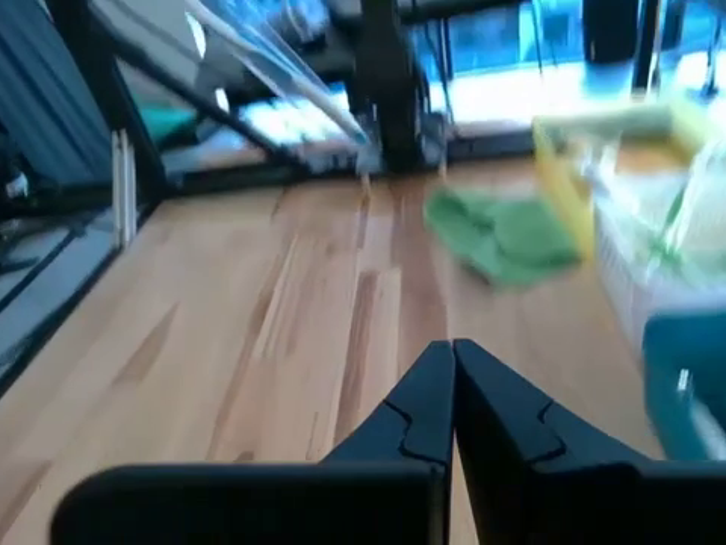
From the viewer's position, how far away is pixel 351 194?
2.172 ft

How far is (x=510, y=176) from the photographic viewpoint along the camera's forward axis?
2.027ft

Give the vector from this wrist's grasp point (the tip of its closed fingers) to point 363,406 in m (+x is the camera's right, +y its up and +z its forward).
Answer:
(-0.020, -0.084, 0.270)

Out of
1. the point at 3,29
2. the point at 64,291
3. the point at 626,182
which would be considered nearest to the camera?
the point at 626,182

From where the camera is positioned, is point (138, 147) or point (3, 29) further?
point (3, 29)

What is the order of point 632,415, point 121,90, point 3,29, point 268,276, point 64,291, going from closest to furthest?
point 632,415 → point 268,276 → point 64,291 → point 121,90 → point 3,29

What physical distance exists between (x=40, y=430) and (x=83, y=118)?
2932 millimetres

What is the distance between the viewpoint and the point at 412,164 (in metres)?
0.67

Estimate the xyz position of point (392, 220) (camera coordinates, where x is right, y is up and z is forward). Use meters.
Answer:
(0.037, 0.063, 0.588)

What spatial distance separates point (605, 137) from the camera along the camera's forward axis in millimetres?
625

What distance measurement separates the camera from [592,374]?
35.3cm

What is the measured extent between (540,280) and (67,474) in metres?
0.42

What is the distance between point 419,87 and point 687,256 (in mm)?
385

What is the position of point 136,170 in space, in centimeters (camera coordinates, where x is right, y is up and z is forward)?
(-31.3, 14.3, 71.3)

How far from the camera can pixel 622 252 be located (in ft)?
1.10

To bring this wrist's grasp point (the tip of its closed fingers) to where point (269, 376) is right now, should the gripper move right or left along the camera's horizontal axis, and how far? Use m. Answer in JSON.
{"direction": "left", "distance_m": 0.099}

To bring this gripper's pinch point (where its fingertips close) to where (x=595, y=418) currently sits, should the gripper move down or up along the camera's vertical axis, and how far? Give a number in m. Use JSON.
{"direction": "down", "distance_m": 0.083}

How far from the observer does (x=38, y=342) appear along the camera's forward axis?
527 millimetres

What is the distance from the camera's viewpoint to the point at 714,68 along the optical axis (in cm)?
286.2

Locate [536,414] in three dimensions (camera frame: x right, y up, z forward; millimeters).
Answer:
(25, -20, 68)

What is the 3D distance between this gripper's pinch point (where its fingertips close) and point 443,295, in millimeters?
358

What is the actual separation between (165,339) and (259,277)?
11.2 cm

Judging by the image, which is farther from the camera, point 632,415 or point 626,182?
point 626,182

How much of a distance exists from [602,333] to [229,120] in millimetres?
530

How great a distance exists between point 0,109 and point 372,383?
271.3cm

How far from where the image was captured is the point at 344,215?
24.43 inches
